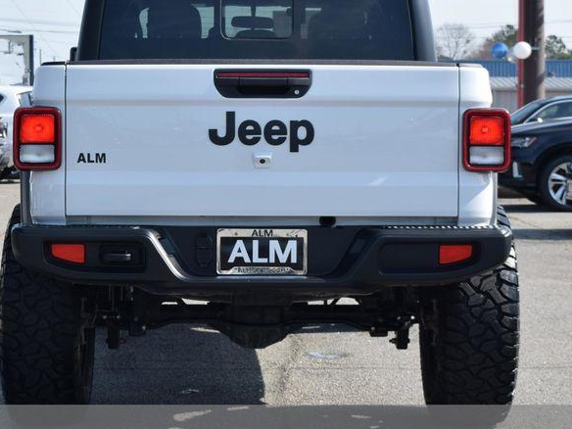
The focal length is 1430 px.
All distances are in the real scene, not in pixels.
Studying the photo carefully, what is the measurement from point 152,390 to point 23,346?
1.24 meters

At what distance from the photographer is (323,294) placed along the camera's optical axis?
576 centimetres

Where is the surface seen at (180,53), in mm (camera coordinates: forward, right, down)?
(6978, -517, -792)

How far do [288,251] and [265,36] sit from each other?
179 cm

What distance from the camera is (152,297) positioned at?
6048 mm

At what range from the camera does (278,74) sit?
5.59 m

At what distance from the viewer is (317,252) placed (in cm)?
564

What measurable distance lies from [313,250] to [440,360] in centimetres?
84

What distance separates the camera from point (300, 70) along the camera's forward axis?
220 inches

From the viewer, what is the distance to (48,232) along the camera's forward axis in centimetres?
554

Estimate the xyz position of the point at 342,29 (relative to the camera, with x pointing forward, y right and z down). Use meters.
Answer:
(7.01, 0.28, -0.91)

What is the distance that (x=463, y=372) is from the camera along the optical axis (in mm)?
6052

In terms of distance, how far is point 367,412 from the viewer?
6.50 m

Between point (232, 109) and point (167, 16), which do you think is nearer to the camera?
point (232, 109)

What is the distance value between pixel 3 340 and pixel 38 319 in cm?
17

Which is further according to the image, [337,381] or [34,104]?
[337,381]

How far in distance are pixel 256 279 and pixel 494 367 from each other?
3.75 feet

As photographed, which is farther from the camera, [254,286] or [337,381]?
[337,381]

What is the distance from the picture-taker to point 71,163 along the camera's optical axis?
18.3 feet

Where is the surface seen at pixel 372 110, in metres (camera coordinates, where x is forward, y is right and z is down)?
(5.63, 0.34, -0.41)

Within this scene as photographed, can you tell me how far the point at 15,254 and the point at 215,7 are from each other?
198cm
